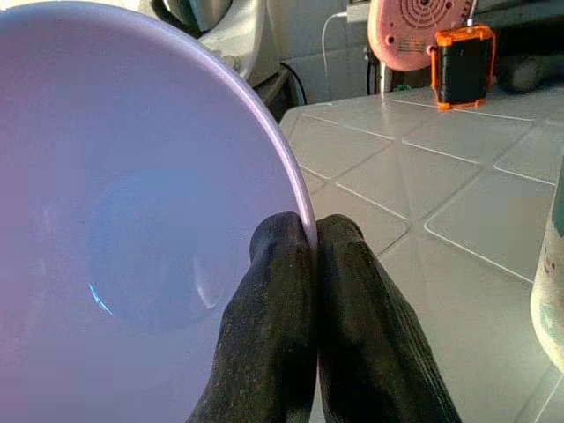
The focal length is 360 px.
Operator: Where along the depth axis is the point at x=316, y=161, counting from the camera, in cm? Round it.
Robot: Roughly 41 cm from the viewpoint.
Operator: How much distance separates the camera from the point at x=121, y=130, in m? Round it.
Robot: Its depth is about 0.13 m.
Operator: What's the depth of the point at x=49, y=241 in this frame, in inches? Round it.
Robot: 6 in or so.
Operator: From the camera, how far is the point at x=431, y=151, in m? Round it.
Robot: The point at x=431, y=151 sits about 0.37 m away.
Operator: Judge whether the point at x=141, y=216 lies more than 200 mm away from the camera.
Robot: no
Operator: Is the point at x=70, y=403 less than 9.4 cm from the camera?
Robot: no
